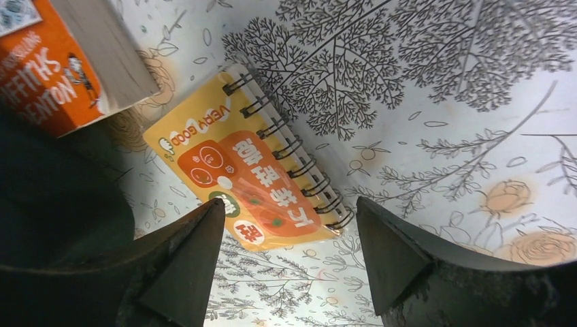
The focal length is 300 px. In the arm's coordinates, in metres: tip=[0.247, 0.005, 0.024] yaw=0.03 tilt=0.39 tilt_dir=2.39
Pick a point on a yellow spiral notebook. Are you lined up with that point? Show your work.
Yellow spiral notebook: pixel (223, 141)
Spot straight below the gripper: (294, 193)
Offset right in the image ~ -0.037 m
Offset up in the image ~ 0.026 m
Image right, in the arm's axes = (cos(yaw), sin(yaw)) = (cos(0.03), sin(0.03)) = (1.000, 0.030)
Image up, in the arm's axes = (-sin(yaw), cos(yaw)) = (-0.030, 1.000)
Move = offset right * image right + offset up * image up = -0.037 * (1.000, 0.030) + 0.026 * (-0.030, 1.000) = (-0.038, 0.025) m
New position = tip + move = (0.247, 0.005) + (-0.038, 0.025) = (0.209, 0.030) m
Distance to move = sqrt((-0.038)**2 + 0.025**2) = 0.045 m
Lined up (within 0.02 m)? 0.045 >= 0.02, so no
